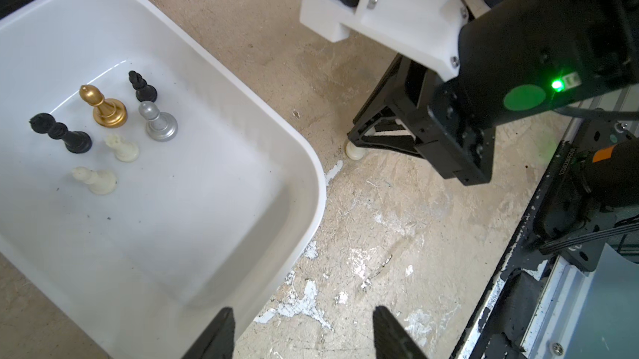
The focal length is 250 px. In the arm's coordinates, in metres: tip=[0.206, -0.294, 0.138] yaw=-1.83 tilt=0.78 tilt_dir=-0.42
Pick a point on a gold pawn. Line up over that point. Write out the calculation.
Gold pawn: pixel (108, 108)
Spot straight below the gripper: (283, 288)
Error right in the picture: about -0.153 m
Error up in the picture: about 0.136 m
Picture right, in the arm's axes = (cos(yaw), sin(yaw)) = (cos(-1.83), sin(-1.83)) = (-0.256, -0.967)
Picture up, in the arm's axes = (-sin(yaw), cos(yaw)) = (0.967, -0.256)
Move = error right * picture right + error up * picture up = -0.153 * (-0.256, -0.967) + 0.136 * (0.967, -0.256) = (0.171, 0.113) m
Goal = tip + move = (0.206, -0.294) + (0.171, 0.113) = (0.377, -0.181) m
Distance to move = sqrt(0.171^2 + 0.113^2) = 0.205 m
Lined up before the move (within 0.02 m)? 0.205 >= 0.02, so no
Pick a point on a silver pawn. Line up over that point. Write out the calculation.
Silver pawn: pixel (162, 126)
Spot straight below the gripper: (283, 288)
Error right in the picture: about -0.110 m
Error up in the picture: about 0.126 m
Picture right, in the arm's axes = (cos(yaw), sin(yaw)) = (cos(-1.83), sin(-1.83)) = (-0.256, -0.967)
Picture up, in the arm's axes = (-sin(yaw), cos(yaw)) = (0.967, -0.256)
Move = error right * picture right + error up * picture up = -0.110 * (-0.256, -0.967) + 0.126 * (0.967, -0.256) = (0.150, 0.074) m
Goal = tip + move = (0.206, -0.294) + (0.150, 0.074) = (0.356, -0.220) m
Distance to move = sqrt(0.150^2 + 0.074^2) = 0.167 m
Lined up before the move (within 0.02 m)? 0.167 >= 0.02, so no
